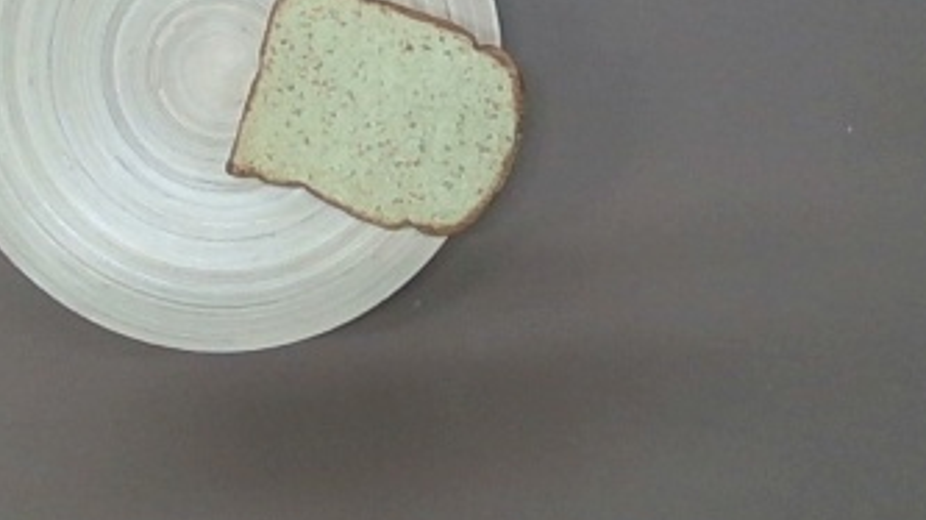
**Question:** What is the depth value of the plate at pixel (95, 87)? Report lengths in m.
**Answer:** 0.585 m

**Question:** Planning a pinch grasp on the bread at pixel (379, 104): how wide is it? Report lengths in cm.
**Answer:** 13.9 cm

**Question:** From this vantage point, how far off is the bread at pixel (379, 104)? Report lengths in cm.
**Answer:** 54.5 cm

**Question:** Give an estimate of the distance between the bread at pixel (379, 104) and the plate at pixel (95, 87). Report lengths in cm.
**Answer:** 15.8 cm

